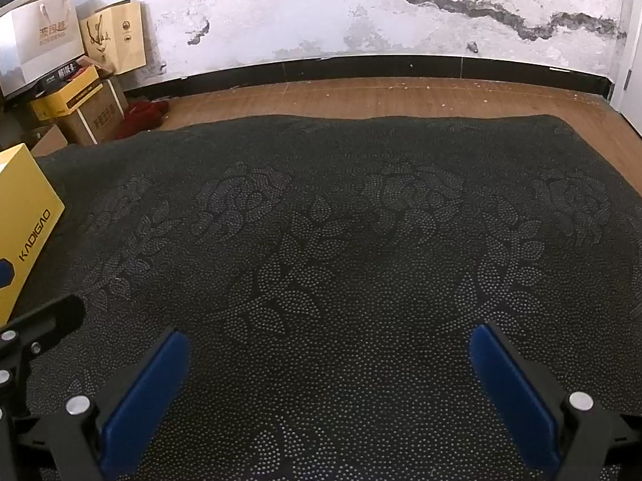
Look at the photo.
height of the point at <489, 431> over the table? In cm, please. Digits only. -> 0.0
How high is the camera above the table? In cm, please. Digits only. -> 21.3
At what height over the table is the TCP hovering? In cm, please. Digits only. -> 9.3
